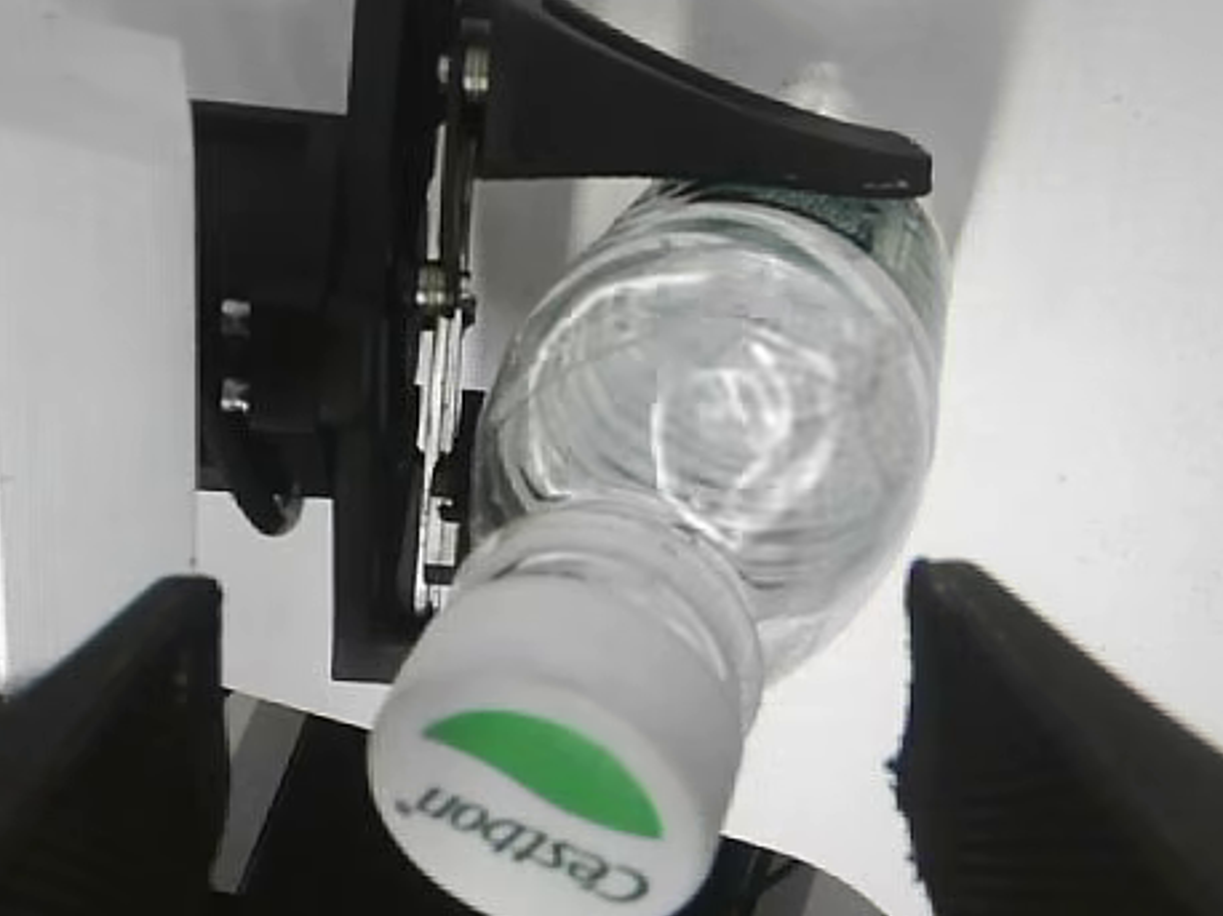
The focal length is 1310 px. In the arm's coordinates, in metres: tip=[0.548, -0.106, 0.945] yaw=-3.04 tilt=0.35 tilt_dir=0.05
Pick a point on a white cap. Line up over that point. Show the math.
White cap: at (556, 741)
Going straight down, the gripper lands at: (565, 670)
Offset right in the image ≈ 0.002 m
Offset up in the image ≈ -0.001 m
Image right, in the arm's axes = (cos(yaw), sin(yaw)) = (cos(-3.04), sin(-3.04)) = (-0.995, -0.101)
Image up, in the arm's axes = (-sin(yaw), cos(yaw)) = (0.101, -0.995)
Move = offset right * image right + offset up * image up = 0.002 * (-0.995, -0.101) + (-0.001) * (0.101, -0.995) = (-0.002, 0.001) m
Target = tip + move = (0.548, -0.106) + (-0.002, 0.001) = (0.546, -0.105) m
Length of the move = sqrt((-0.002)^2 + 0.001^2) = 0.002 m
Already lined up (within 0.02 m)? 0.002 < 0.02, so yes
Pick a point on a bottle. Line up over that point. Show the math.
Bottle: at (706, 433)
Going straight down, the gripper lands at: (565, 670)
Offset right in the image ≈ 0.003 m
Offset up in the image ≈ 0.006 m
Image right, in the arm's axes = (cos(yaw), sin(yaw)) = (cos(-3.04), sin(-3.04)) = (-0.995, -0.101)
Image up, in the arm's axes = (-sin(yaw), cos(yaw)) = (0.101, -0.995)
Move = offset right * image right + offset up * image up = 0.003 * (-0.995, -0.101) + 0.006 * (0.101, -0.995) = (-0.002, -0.006) m
Target = tip + move = (0.548, -0.106) + (-0.002, -0.006) = (0.546, -0.112) m
Length of the move = sqrt((-0.002)^2 + (-0.006)^2) = 0.006 m
Already lined up (within 0.02 m)? 0.006 < 0.02, so yes
